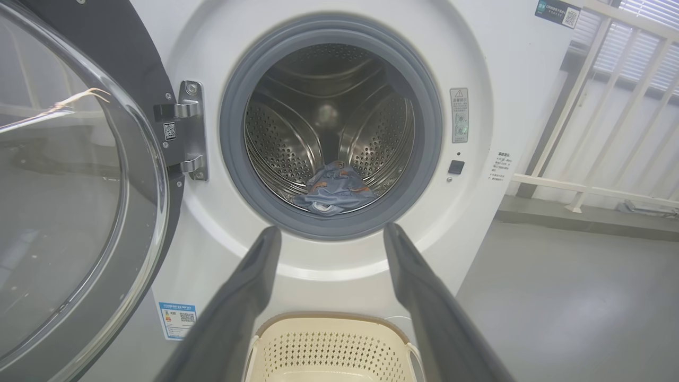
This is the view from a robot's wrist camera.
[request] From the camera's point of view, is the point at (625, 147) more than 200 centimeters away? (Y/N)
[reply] N
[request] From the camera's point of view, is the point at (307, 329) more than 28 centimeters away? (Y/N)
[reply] Y
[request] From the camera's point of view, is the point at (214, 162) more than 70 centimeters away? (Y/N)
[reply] N
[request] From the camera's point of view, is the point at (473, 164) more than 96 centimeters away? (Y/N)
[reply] N
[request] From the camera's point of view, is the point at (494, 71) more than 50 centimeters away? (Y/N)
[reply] N
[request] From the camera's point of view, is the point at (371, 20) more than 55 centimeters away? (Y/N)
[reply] N
